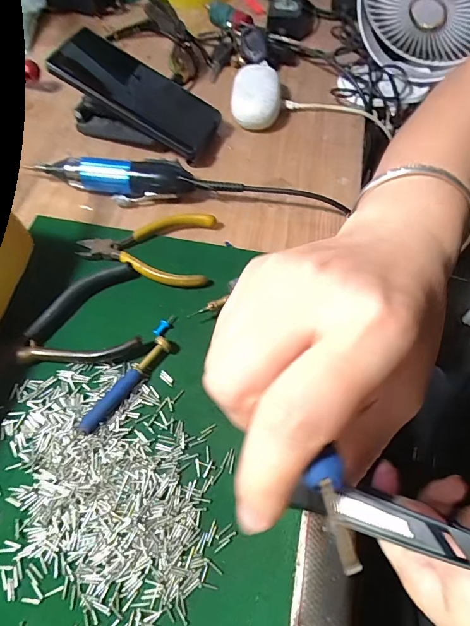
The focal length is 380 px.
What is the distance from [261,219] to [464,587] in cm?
30.9

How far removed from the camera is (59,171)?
380 mm

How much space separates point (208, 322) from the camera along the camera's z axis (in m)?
0.317

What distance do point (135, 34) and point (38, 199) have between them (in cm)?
31.2

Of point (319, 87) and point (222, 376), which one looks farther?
point (319, 87)

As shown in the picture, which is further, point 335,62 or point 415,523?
point 335,62

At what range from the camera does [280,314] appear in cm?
11.5

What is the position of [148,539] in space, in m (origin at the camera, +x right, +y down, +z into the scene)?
(-0.054, 0.143, 0.239)

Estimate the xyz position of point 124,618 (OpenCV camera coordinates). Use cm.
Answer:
(-6.5, 17.9, 22.4)

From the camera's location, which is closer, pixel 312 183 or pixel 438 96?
pixel 438 96

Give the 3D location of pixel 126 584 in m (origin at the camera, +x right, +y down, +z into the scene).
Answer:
(-0.065, 0.164, 0.231)

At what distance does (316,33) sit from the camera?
1.840 ft

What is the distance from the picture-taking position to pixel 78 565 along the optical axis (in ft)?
0.770

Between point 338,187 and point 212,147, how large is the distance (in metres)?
0.144

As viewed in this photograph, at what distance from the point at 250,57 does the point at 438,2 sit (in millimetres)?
210

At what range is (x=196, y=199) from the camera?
0.389m

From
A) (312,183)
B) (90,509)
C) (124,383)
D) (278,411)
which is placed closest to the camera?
(278,411)

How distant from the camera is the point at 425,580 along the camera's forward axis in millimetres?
210

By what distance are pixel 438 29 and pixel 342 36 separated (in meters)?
0.169

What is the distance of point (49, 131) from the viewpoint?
45.1cm

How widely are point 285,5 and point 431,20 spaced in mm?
218

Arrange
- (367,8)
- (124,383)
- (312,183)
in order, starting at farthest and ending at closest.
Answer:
(367,8) → (312,183) → (124,383)

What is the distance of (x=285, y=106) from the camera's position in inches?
17.86
